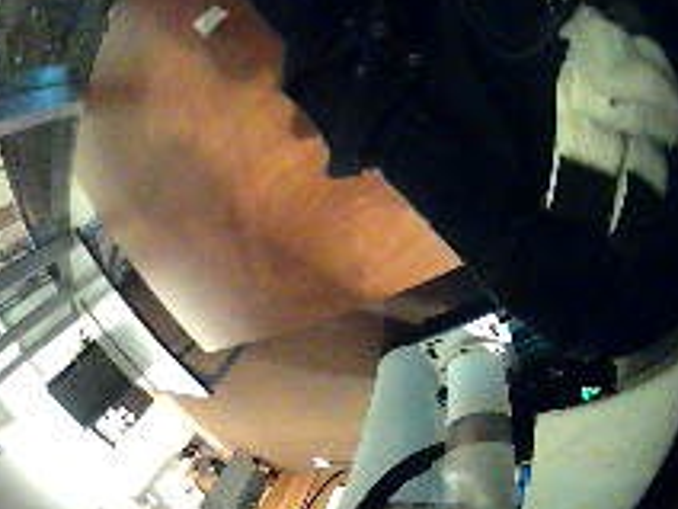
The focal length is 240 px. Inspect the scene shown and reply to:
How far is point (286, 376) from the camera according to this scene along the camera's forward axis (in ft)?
6.139

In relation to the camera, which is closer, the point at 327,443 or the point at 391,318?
the point at 391,318

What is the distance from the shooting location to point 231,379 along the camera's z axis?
7.486 ft

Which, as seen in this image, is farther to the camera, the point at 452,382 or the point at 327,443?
the point at 327,443

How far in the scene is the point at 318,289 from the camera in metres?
0.320

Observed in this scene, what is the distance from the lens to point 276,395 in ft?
6.968

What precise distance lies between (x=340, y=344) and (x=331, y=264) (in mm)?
1304

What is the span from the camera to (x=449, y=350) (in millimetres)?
365

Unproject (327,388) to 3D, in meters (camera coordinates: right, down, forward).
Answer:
(-0.055, 1.083, 1.787)

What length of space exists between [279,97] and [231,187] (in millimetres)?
126

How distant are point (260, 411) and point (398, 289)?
3090 mm

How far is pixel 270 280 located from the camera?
13.18 inches

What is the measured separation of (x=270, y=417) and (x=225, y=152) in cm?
320.7

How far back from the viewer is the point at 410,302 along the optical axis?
45.69 inches

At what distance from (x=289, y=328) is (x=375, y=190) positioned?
256mm

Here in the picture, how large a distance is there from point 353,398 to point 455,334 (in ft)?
5.742

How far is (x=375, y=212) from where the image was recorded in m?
0.252

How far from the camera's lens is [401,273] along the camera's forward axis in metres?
0.278

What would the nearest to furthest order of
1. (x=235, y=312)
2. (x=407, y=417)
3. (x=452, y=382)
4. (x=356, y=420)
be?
1. (x=452, y=382)
2. (x=235, y=312)
3. (x=407, y=417)
4. (x=356, y=420)

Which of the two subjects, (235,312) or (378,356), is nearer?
(235,312)

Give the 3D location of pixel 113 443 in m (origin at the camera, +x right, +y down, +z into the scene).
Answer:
(-4.960, 4.601, 2.967)

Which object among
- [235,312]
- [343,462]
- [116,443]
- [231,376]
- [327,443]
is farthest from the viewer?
[116,443]

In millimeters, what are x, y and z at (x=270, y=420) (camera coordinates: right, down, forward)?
(-789, 2151, 2596)
